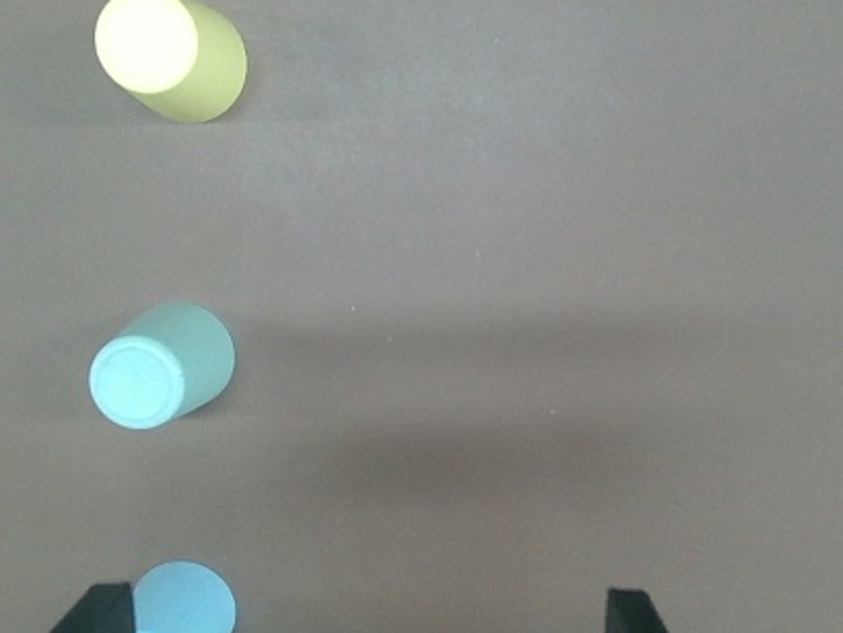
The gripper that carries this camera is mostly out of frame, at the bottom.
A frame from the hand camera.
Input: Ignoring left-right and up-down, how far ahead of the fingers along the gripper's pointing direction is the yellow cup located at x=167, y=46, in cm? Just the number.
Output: 29.1
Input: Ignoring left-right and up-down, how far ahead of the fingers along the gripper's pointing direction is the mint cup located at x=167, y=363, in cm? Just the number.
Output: 30.0
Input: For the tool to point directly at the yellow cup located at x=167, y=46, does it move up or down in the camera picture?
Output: up
